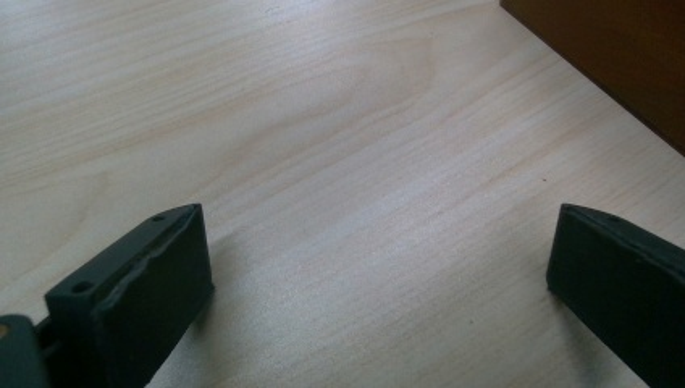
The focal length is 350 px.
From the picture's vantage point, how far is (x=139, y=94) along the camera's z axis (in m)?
0.127

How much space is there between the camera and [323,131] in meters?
0.120

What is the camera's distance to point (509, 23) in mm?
145

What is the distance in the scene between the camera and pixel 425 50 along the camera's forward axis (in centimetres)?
13.8

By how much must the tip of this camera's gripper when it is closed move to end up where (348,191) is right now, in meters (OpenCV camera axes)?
(-0.008, -0.007, -0.003)

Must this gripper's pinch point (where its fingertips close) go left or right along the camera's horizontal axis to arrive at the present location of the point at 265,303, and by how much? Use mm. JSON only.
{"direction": "left", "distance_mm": 31}

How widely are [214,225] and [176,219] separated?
31mm

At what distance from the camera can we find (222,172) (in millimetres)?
112

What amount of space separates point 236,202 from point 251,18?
0.086 metres

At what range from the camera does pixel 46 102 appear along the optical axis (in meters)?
0.126

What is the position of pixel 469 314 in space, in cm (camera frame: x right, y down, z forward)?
(3.4, 3.2, 9.3)

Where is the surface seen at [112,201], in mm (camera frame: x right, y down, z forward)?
(-71, 2, 108)

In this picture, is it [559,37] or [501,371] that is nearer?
[501,371]

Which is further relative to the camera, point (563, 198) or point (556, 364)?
point (563, 198)

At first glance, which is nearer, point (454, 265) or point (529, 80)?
point (454, 265)

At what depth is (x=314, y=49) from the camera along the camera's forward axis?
0.452ft

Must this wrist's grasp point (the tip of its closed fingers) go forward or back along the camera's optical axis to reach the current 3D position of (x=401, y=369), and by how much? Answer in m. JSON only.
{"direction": "back", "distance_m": 0.026}

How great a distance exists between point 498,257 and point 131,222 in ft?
0.356

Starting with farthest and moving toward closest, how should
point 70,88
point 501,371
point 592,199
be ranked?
point 70,88, point 592,199, point 501,371

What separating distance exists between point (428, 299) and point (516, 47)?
0.108 metres

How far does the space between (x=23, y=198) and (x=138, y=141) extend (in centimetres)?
3.7

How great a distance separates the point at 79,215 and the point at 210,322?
2.15 inches

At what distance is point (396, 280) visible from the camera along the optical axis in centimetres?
9.7

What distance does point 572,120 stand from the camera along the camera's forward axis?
0.122 m

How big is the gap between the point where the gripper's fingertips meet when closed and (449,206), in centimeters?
2.3

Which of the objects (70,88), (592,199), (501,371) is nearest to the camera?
(501,371)

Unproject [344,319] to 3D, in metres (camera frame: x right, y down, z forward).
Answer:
(0.001, 0.033, 0.092)
